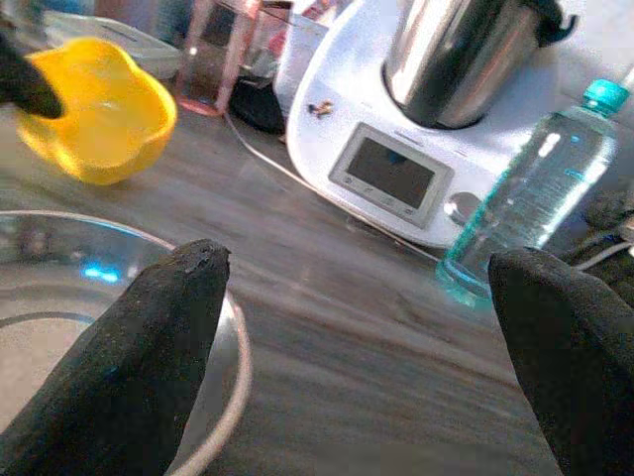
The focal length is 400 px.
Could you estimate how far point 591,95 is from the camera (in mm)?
336

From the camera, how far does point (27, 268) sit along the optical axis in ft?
0.622

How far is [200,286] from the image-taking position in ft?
0.263

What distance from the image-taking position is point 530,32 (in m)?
0.435

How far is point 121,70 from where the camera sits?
29.9 centimetres

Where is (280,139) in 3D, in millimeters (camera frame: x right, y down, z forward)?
(-55, -135, 595)

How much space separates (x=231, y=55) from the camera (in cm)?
53.3

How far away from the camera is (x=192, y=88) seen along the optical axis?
0.544 m

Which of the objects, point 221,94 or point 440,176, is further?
point 221,94

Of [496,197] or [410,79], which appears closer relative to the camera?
[496,197]

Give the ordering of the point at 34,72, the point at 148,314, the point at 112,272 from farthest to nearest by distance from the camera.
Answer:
the point at 34,72 > the point at 112,272 > the point at 148,314

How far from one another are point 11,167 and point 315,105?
0.298 m

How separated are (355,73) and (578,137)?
0.841 ft

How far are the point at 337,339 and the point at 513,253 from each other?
19.0cm

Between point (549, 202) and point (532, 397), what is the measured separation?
0.314m

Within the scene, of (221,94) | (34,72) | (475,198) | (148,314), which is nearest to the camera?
(148,314)

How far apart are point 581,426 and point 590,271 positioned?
64.0 cm

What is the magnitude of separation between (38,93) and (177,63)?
0.316 meters

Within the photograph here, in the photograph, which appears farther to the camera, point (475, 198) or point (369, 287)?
point (475, 198)

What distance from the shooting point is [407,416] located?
0.773 ft

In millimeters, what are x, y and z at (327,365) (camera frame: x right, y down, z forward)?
(6, 82, 244)

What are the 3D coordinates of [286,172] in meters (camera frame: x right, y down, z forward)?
(-0.037, -0.069, 0.479)

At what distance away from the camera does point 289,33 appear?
1.930ft
